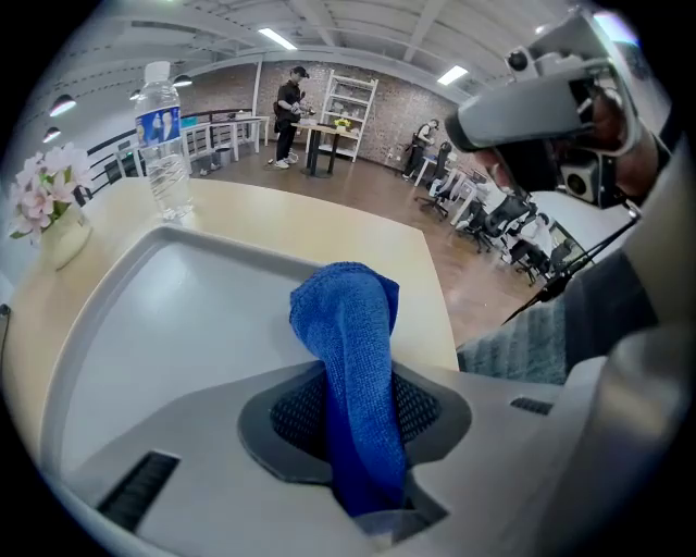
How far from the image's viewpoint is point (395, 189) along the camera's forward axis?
2.945 meters

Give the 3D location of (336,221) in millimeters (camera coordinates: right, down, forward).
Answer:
(-20, -89, 262)

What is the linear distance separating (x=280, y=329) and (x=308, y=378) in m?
0.056

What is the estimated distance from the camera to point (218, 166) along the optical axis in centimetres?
209.6

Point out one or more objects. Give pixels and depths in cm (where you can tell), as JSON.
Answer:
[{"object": "tray", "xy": [163, 326]}, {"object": "cloth", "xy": [355, 326], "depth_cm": 9.0}]

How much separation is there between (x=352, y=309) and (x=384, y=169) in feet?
15.794

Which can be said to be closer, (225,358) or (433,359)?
(225,358)

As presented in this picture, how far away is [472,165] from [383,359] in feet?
17.124

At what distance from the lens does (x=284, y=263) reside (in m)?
0.146

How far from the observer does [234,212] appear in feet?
0.716

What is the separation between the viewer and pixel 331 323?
9.9 cm

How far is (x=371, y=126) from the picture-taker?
3.300m

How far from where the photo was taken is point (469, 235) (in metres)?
2.535

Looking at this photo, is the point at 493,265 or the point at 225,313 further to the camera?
the point at 493,265

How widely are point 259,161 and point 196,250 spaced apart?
3.583 metres

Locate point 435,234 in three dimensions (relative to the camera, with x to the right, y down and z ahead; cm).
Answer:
(123.9, -59.1, 215.8)

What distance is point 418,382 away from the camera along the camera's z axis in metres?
0.063

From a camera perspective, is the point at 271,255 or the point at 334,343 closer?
the point at 334,343
